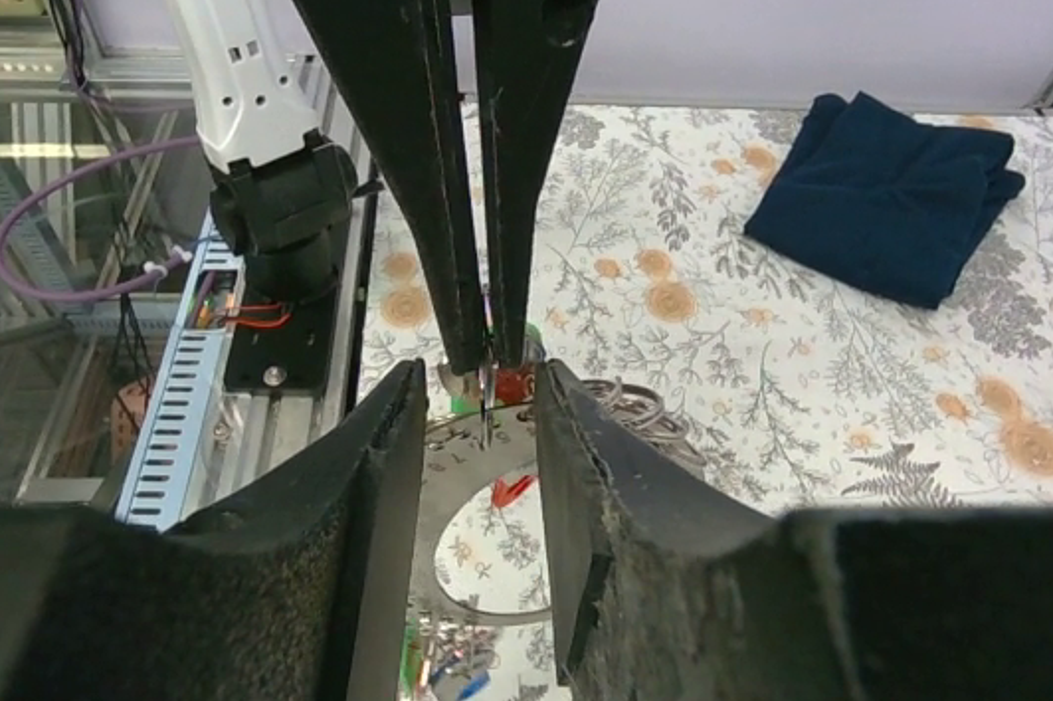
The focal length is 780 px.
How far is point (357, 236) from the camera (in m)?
0.625
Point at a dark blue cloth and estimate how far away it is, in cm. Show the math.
Position in the image: (881, 199)
Edge pixels: (794, 144), (983, 239)
Size in the image = √((983 − 794)² + (239 − 144)²) = 212 px
Physical size ≈ 17.4 cm
Depth = focal length × physical size / size in the image = 780 × 17.4 / 212 = 64.0 cm
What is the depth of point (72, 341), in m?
0.559
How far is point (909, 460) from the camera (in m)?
0.517
